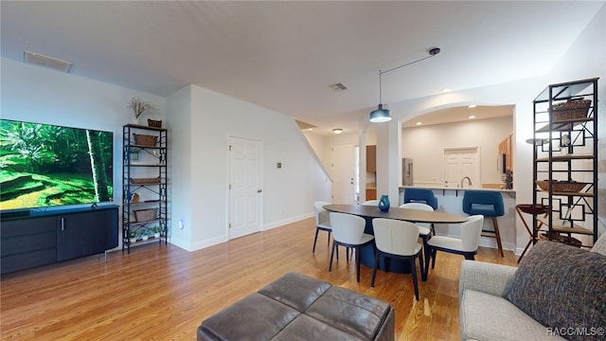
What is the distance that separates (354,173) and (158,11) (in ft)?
23.1

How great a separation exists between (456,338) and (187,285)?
8.84ft

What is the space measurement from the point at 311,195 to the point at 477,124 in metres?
4.93

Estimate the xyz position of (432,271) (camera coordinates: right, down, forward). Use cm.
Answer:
(170, 133, 304)

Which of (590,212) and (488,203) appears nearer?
(590,212)

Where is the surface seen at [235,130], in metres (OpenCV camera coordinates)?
(-1.34, -0.80, 4.56)

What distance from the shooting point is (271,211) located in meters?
5.39

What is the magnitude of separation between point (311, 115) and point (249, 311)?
194 inches

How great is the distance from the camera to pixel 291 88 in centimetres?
394

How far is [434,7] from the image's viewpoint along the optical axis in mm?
1986

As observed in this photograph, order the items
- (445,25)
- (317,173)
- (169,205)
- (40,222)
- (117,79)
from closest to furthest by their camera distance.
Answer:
(445,25), (40,222), (117,79), (169,205), (317,173)

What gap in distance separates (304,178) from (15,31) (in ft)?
17.3

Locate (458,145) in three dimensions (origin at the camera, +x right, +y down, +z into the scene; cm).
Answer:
(439, -71, 649)

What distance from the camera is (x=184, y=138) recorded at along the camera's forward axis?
3.97 meters

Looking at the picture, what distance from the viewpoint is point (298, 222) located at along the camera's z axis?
19.7ft

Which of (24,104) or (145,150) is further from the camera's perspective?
(145,150)

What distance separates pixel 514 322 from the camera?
127 cm

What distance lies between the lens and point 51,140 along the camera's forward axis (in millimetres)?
3111

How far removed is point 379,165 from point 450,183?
10.7 ft

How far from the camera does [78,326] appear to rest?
198cm

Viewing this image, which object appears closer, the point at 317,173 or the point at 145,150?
the point at 145,150

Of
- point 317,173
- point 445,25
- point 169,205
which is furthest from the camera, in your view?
point 317,173

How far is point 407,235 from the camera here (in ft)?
7.84
